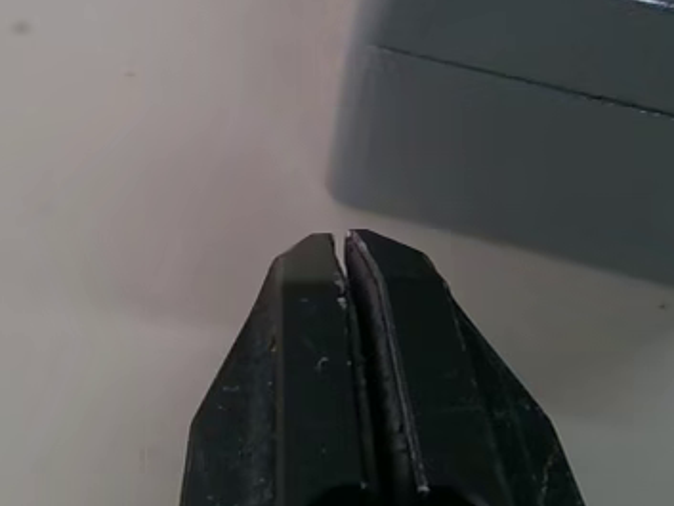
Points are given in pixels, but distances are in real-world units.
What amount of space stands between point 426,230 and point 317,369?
59 millimetres

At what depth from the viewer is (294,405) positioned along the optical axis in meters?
0.063

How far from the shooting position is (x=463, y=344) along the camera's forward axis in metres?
0.070

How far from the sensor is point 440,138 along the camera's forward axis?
0.338ft

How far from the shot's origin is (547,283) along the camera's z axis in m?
0.123

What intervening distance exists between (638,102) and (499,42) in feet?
0.060

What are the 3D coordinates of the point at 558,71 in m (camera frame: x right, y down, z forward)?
(0.025, -0.021, 0.087)

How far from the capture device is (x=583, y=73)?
0.086 meters

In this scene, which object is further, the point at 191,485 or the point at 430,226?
the point at 430,226

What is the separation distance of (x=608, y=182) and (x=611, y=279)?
0.091ft

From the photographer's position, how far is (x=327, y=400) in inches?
2.53

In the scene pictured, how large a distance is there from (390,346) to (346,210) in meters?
0.060

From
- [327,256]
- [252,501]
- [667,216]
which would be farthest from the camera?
[667,216]

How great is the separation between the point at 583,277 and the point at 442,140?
40mm

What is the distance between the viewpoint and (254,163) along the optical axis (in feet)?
0.427

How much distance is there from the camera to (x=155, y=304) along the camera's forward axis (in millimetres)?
117

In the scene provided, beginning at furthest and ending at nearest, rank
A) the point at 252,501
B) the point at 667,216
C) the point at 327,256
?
the point at 667,216
the point at 327,256
the point at 252,501

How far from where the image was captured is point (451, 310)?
0.242ft

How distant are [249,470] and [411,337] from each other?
0.019 metres

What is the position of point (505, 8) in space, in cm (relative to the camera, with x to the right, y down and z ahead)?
(1.8, -2.6, 8.0)

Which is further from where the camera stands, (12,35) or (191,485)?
(12,35)

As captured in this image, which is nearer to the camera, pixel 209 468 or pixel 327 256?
pixel 209 468

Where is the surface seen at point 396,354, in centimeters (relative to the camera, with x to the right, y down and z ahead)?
(0.5, 0.9, 6.8)
